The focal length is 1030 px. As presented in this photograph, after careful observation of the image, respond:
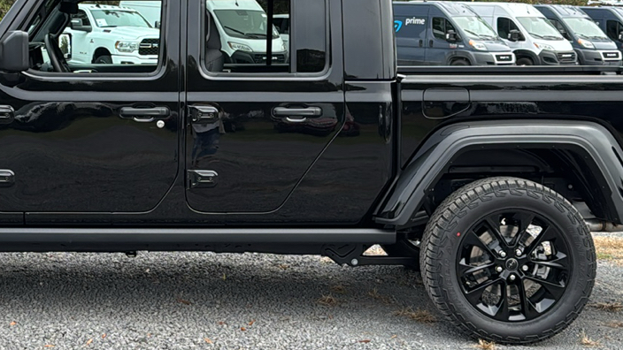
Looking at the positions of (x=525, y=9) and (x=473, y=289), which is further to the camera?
(x=525, y=9)

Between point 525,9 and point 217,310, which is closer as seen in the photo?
point 217,310

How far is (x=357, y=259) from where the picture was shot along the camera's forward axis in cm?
554

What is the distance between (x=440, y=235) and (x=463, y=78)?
0.85m

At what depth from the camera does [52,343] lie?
5.16 m

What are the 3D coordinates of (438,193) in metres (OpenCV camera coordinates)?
(0.70, 0.10, 5.86)

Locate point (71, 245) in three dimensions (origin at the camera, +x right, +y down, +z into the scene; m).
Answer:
(-1.23, 0.36, 5.23)

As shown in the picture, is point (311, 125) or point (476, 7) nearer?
point (311, 125)

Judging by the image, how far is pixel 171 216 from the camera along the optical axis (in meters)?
5.33

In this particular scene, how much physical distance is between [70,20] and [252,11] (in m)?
0.98

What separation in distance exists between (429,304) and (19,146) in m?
2.61

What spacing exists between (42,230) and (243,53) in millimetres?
1391

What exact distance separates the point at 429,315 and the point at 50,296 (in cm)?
220

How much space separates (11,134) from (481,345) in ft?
8.63

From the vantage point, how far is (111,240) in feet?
17.2

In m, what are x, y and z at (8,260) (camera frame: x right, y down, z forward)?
(-2.05, 0.58, 6.87)

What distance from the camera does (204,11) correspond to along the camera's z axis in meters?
5.28

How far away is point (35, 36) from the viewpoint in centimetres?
526

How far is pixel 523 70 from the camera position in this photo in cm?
609

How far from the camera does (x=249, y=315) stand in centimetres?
581

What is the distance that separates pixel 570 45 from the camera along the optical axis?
86.7ft
